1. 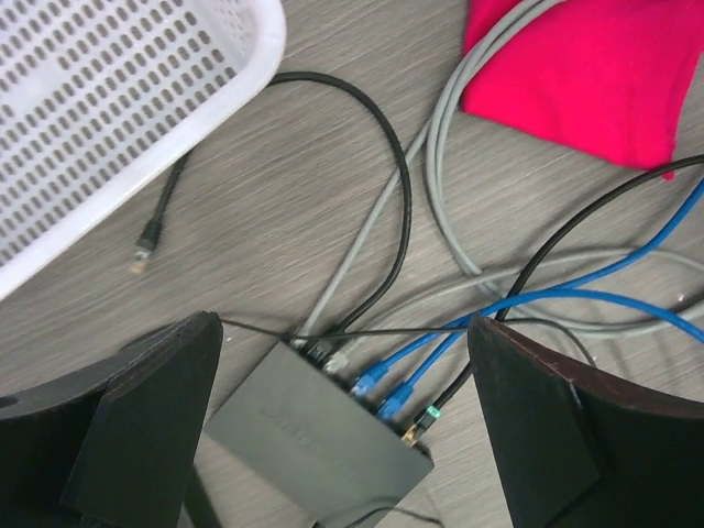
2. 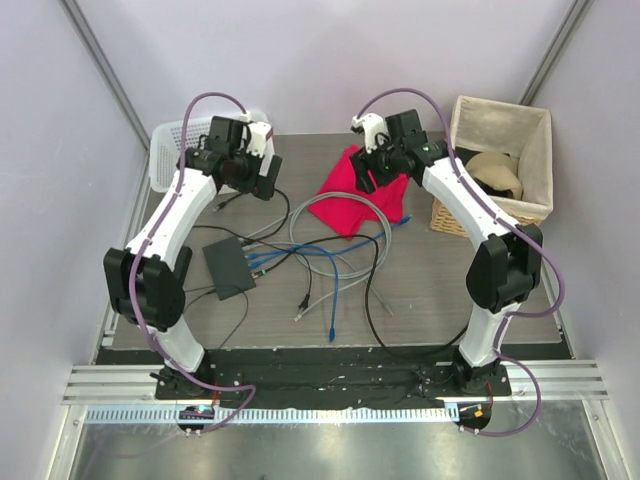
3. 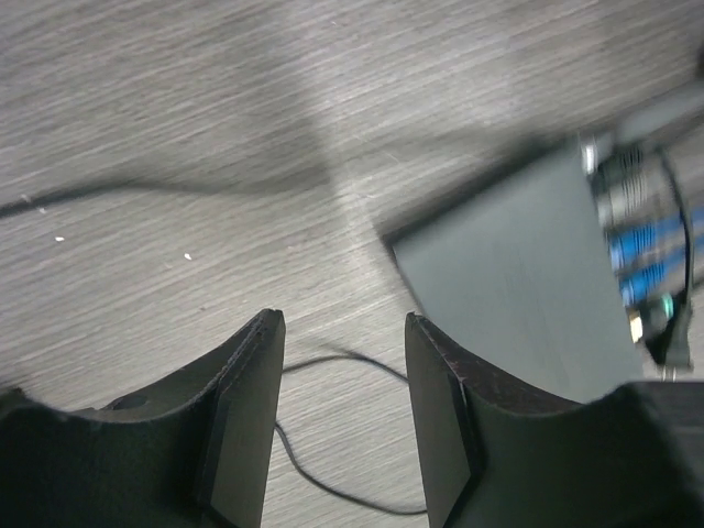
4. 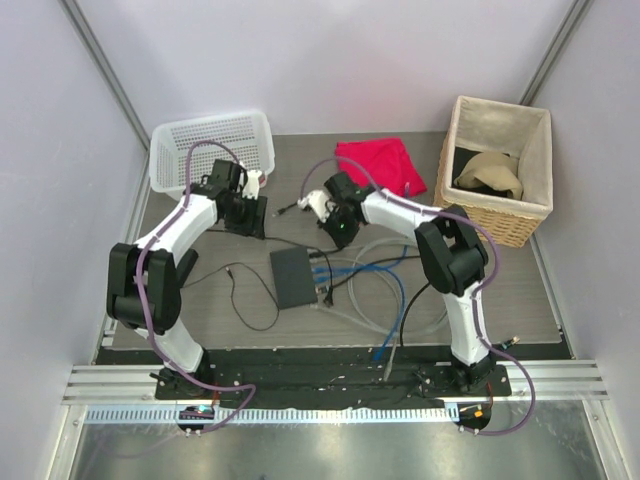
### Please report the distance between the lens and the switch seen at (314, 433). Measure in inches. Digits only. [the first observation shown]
13.3

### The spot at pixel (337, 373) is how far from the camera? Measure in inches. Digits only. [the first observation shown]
13.9

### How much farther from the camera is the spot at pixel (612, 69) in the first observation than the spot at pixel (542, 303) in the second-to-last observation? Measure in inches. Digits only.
2.7

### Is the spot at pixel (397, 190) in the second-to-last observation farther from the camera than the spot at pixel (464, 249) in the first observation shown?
No.

